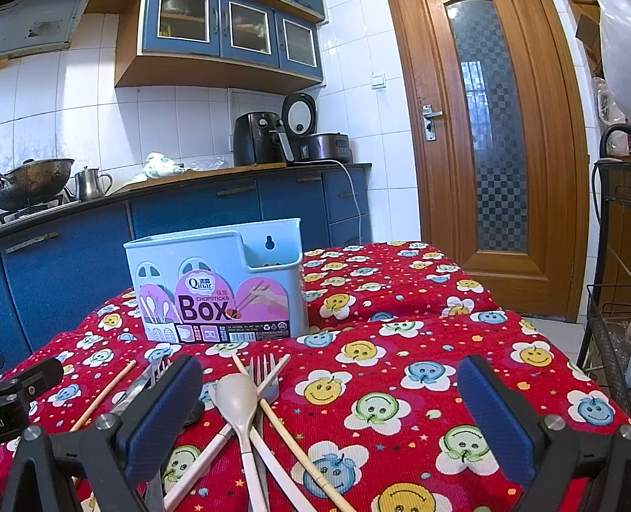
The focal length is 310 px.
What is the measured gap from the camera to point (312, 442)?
15.0 centimetres

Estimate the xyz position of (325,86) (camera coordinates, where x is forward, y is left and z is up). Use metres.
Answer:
(1.629, -0.052, 1.004)

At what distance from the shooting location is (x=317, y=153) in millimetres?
1502

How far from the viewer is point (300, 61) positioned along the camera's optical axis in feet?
4.753

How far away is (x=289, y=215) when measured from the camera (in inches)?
46.86

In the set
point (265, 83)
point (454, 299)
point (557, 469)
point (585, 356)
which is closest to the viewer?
point (557, 469)

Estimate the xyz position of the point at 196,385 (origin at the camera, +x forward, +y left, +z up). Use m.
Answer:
(0.097, 0.043, -0.046)

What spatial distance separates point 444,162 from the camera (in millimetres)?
1333

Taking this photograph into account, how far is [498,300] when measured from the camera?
1.331 m

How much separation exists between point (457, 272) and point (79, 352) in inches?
19.71

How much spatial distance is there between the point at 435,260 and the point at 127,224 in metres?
0.731

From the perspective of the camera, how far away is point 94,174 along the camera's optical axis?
3.017 ft

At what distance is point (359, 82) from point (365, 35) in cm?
29.7

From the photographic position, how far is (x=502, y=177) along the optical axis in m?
1.196

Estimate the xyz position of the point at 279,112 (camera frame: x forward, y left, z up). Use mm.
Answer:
(1759, 225, 892)

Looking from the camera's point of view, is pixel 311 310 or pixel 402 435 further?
pixel 311 310

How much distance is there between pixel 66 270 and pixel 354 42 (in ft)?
5.642

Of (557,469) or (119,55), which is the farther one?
(119,55)

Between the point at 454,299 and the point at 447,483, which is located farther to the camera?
the point at 454,299

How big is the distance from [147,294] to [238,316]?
0.103 metres

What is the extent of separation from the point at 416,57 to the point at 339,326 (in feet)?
4.862

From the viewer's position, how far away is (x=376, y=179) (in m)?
1.619

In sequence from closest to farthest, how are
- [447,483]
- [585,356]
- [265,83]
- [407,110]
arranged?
1. [447,483]
2. [585,356]
3. [407,110]
4. [265,83]
